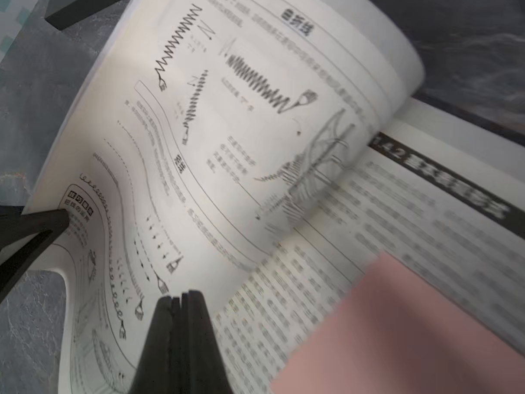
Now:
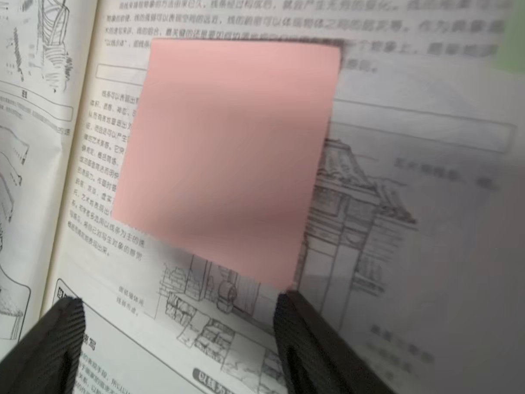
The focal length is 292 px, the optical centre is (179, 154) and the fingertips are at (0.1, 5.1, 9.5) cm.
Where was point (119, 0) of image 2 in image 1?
[352, 178]
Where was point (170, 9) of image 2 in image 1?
[418, 239]
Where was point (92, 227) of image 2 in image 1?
[235, 362]
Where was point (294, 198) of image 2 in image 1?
out of view
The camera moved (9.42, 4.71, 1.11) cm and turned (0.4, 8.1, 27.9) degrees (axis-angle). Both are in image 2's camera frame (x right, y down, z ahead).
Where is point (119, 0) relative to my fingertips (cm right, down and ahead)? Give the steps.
Same point in image 1: (352, 178)
Lens distortion: small
Without the rotation = (352, 178) rotated by (-0.4, -8.1, -27.9) degrees = (294, 110)
Parallax in x = 294 - 119 = 175 px
Pixels from centre = 294 - 179 = 115 px
Depth = (focal length · move right - pixels from centre · move ahead) / parallax = (292 · 9.42 - 115 · 1.11) / 175 = (2750.64 - 127.65) / 175 = 2622.99 / 175 = 15.0 cm
Right of the camera ≈ -3.1 cm
Down from the camera ≈ -7.4 cm
From the fingertips = (right, down, depth) - fingertips = (-3.1, -7.4, 15.0) - (0.1, 5.1, 9.5) = (-3.2, -12.5, 5.5) cm
Between the fingers? no
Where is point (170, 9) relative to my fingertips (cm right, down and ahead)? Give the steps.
Same point in image 1: (418, 239)
Lens distortion: small
Without the rotation = (418, 239) rotated by (-0.4, -8.1, -27.9) degrees = (368, 132)
Parallax in x = 368 - 170 = 198 px
Pixels from centre = 368 - 179 = 189 px
Depth = (focal length · move right - pixels from centre · move ahead) / parallax = (292 · 9.42 - 189 · 1.11) / 198 = (2750.64 - 209.79) / 198 = 2540.85 / 198 = 12.8 cm
Right of the camera ≈ -0.4 cm
Down from the camera ≈ -5.9 cm
From the fingertips = (right, down, depth) - fingertips = (-0.4, -5.9, 12.8) - (0.1, 5.1, 9.5) = (-0.5, -11.0, 3.3) cm
Between the fingers? no
